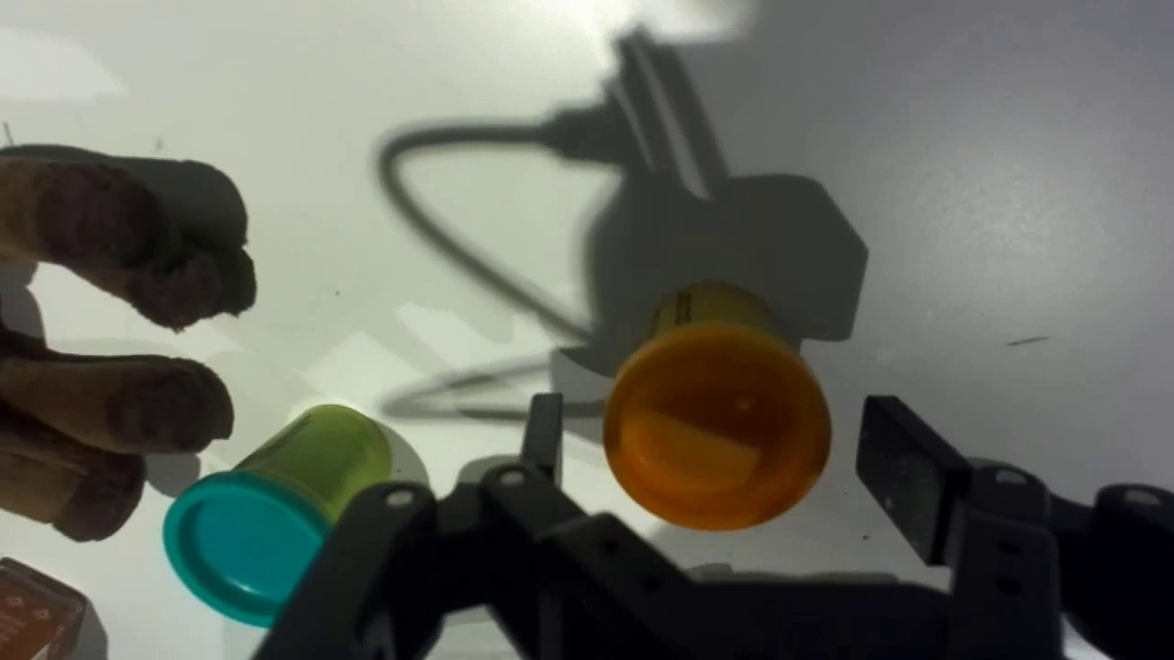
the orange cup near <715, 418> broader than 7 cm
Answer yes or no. no
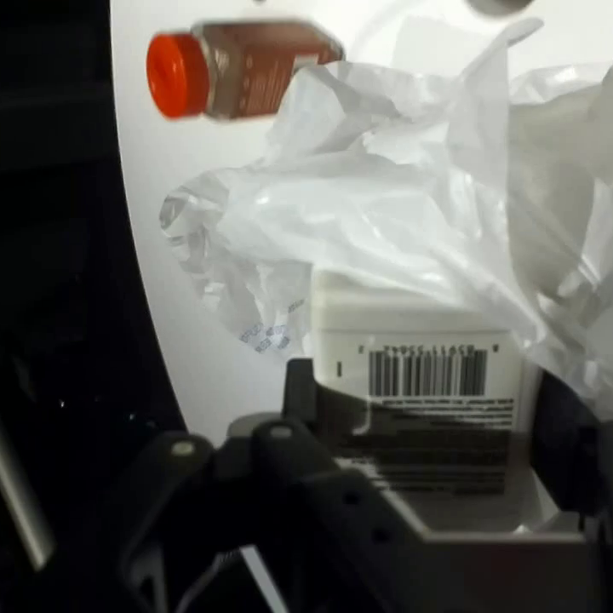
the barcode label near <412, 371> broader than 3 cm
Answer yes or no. no
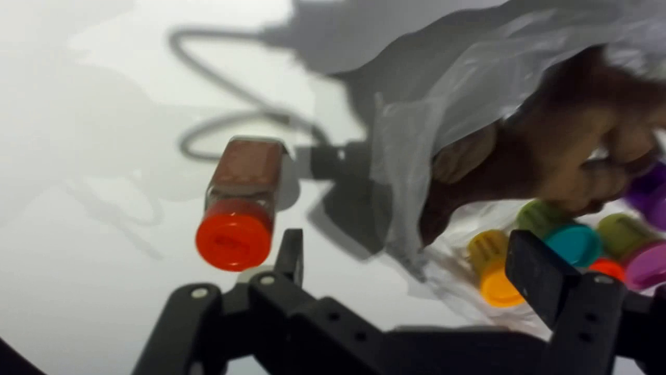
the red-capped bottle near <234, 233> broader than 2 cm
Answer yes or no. yes
